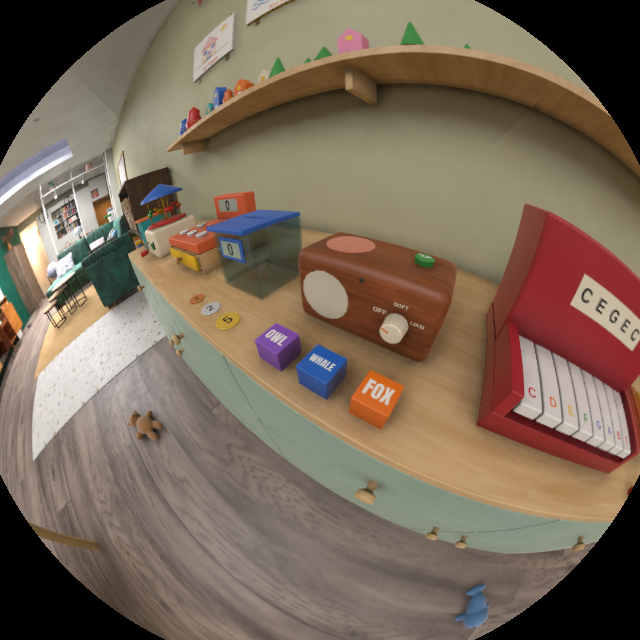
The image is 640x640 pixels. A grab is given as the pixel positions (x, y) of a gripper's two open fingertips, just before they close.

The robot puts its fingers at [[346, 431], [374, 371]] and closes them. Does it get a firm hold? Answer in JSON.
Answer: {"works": true}

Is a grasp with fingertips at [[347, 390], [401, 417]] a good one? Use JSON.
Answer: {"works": true}

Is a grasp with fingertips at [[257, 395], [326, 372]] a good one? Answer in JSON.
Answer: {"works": false, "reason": "misses"}

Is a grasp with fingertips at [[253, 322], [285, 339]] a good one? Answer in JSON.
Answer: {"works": false, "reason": "finger_hits_object"}

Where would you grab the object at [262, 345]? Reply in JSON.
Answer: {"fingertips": [[249, 361], [310, 342]]}

